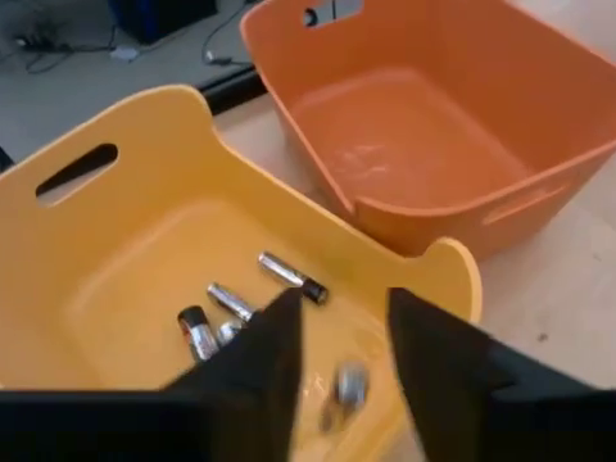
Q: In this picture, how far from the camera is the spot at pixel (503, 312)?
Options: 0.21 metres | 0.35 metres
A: 0.21 metres
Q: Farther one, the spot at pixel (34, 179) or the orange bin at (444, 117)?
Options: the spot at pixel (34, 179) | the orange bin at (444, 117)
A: the orange bin at (444, 117)
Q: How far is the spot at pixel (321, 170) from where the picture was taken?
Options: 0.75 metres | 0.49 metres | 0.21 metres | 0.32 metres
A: 0.21 metres
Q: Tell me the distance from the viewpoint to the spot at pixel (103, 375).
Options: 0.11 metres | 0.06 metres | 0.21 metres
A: 0.21 metres
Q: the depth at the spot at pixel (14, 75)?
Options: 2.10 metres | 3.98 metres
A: 2.10 metres
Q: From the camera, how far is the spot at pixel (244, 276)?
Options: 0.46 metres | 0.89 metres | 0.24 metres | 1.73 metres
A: 0.24 metres
